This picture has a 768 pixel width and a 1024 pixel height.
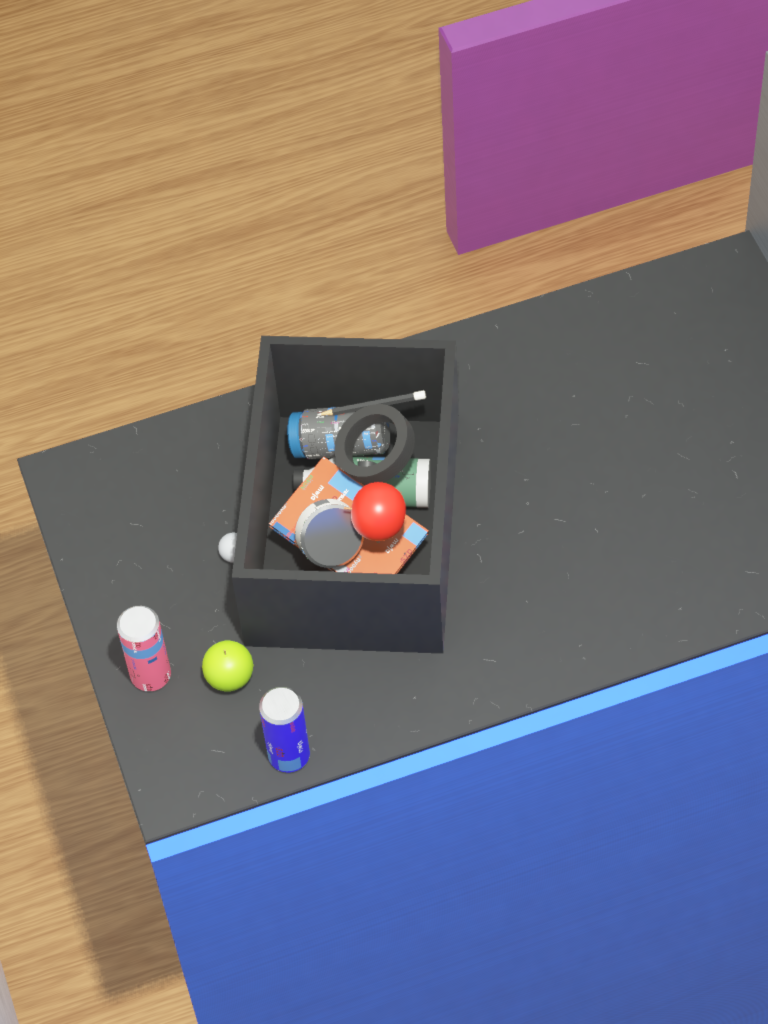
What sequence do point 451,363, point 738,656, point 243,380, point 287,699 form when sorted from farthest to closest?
point 243,380 → point 451,363 → point 287,699 → point 738,656

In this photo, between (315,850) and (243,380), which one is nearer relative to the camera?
(315,850)

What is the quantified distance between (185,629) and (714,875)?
2.507 ft

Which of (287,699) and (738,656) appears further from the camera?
(287,699)

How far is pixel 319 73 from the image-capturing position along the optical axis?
4.867 meters

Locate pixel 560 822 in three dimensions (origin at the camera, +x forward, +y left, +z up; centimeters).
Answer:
(270.6, -19.3, -34.0)

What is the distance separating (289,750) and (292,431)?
1.505ft

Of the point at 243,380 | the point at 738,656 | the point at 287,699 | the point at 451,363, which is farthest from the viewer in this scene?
the point at 243,380

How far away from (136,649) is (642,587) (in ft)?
2.199

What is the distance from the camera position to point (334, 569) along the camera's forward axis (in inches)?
126.19

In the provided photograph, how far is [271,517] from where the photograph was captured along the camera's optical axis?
3.328 metres

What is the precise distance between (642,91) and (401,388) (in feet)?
4.204

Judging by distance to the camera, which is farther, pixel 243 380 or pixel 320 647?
pixel 243 380

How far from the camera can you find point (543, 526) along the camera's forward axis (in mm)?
3303

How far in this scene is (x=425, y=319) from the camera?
451.7 cm

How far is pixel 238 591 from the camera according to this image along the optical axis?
3108 mm

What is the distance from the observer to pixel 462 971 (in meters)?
2.947

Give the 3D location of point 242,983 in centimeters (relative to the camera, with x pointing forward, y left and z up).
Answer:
(275.7, 15.8, -52.6)

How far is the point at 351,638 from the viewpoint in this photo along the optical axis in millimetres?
3186

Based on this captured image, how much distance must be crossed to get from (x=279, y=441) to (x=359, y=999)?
838mm

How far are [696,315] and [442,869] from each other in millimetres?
1100

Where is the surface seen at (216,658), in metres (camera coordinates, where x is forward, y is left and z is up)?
(3.146, 0.213, -0.187)

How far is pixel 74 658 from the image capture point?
415.4 cm
